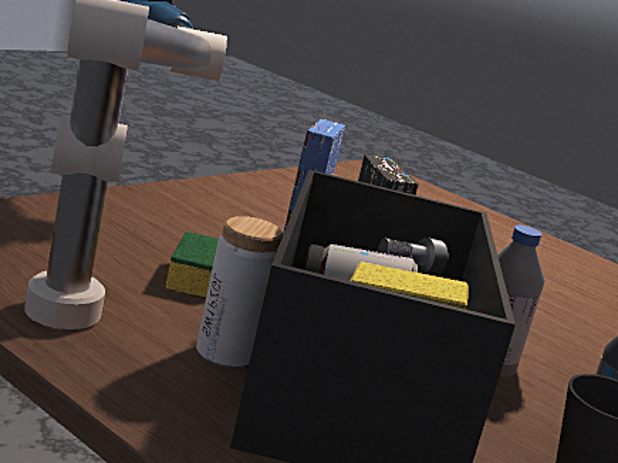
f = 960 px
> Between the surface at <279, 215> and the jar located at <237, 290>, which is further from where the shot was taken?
The surface at <279, 215>
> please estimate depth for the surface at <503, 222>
164.2 centimetres
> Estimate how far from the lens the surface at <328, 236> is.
107.1 centimetres
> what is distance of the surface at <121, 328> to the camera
98.5 centimetres
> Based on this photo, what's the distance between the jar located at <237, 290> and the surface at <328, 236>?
18.1 centimetres
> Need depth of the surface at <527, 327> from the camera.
106.2 centimetres
